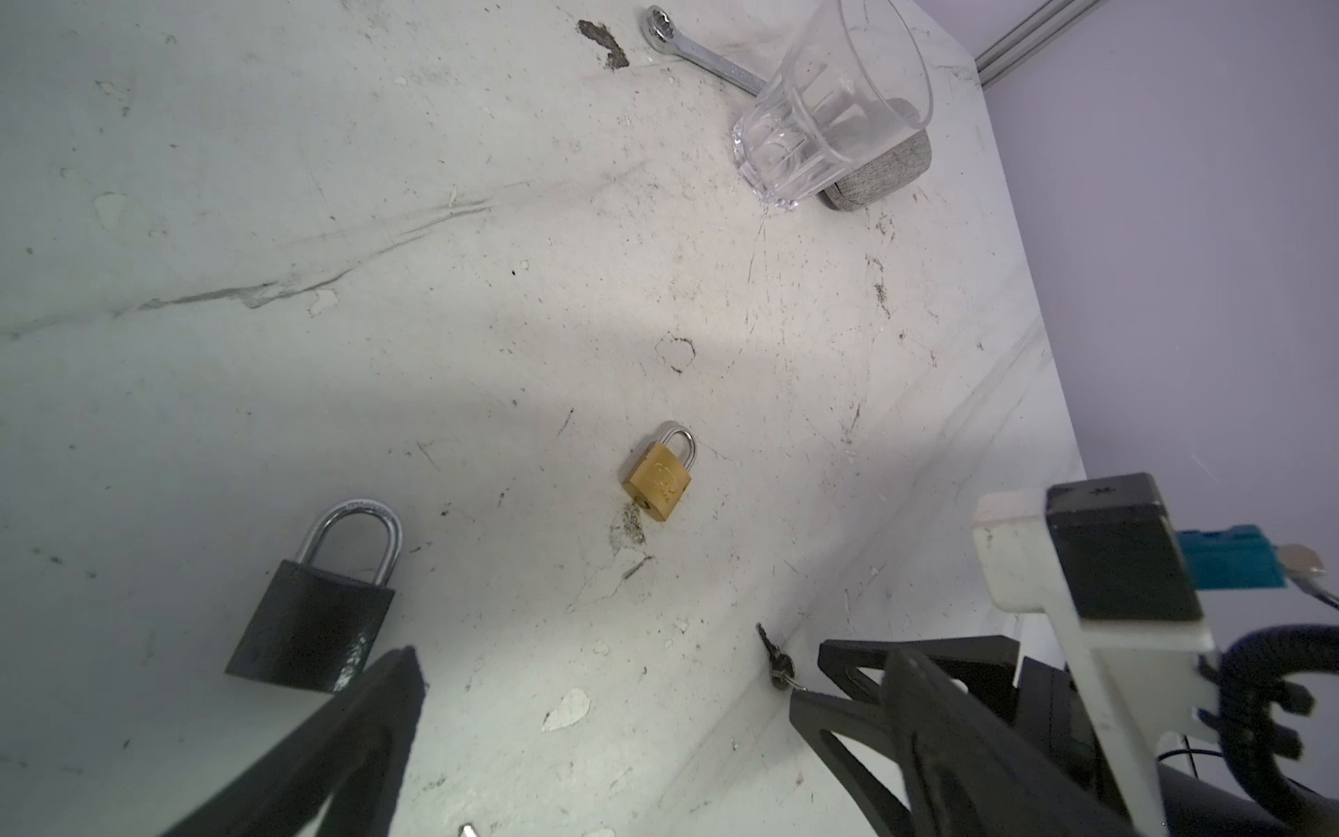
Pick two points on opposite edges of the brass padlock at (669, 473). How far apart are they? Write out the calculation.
Physical size ≈ 2.4 cm
Opposite edges: (643, 455), (687, 485)
Size in pixels = √((687 − 643)² + (485 − 455)²) = 53 px
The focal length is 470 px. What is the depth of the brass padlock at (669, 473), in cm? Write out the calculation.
Distance from the camera = focal length × physical size ÷ size in pixels = 470 × 2.4 ÷ 53 = 21.3 cm
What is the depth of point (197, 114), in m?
0.155
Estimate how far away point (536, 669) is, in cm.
17.4
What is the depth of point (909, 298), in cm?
39.1
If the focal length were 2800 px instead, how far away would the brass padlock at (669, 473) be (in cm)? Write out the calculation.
Distance from the camera = focal length × physical size ÷ size in pixels = 2800 × 2.4 ÷ 53 = 126.8 cm
